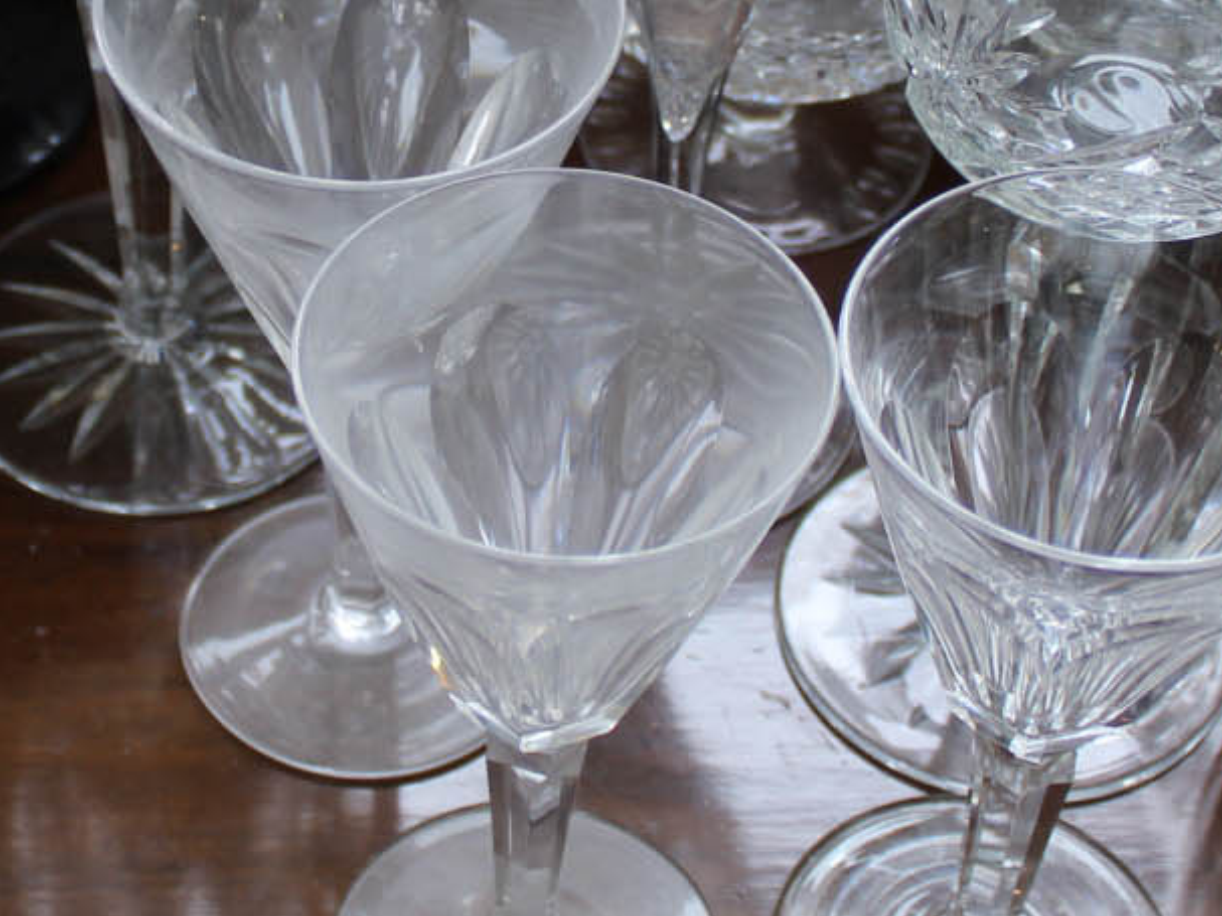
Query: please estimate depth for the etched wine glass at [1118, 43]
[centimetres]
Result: 59.9
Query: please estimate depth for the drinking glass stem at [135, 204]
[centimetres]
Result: 71.7
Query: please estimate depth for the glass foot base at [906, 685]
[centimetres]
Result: 67.0
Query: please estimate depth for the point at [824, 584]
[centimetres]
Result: 68.4
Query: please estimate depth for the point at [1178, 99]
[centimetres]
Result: 60.0
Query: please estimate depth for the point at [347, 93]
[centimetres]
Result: 64.5
